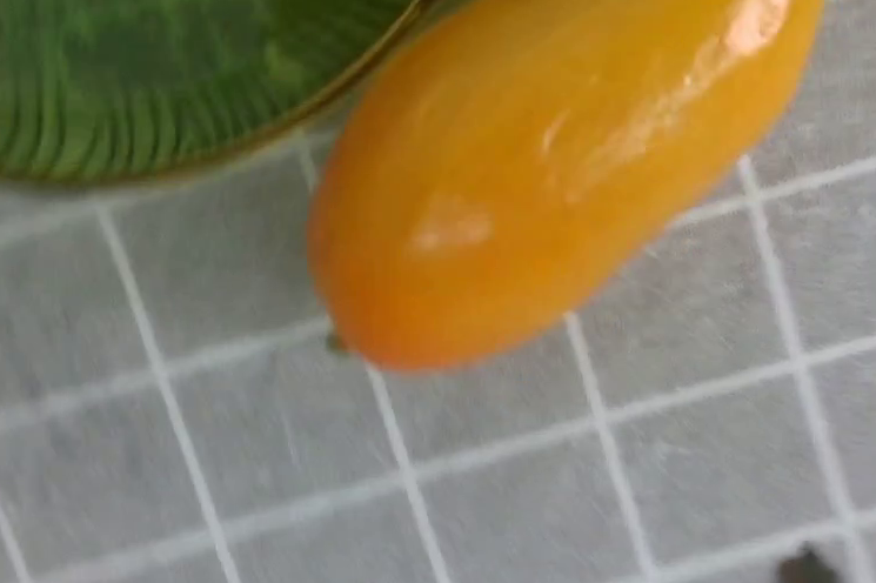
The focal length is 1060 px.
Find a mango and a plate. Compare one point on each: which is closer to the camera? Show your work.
Mango: at (562, 151), depth ≈ 18.4 cm
Plate: at (55, 81), depth ≈ 23.8 cm
Comparison: 18.4 < 23.8
Answer: mango
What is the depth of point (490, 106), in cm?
18.5
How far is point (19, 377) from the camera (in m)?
0.254
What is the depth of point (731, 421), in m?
0.247
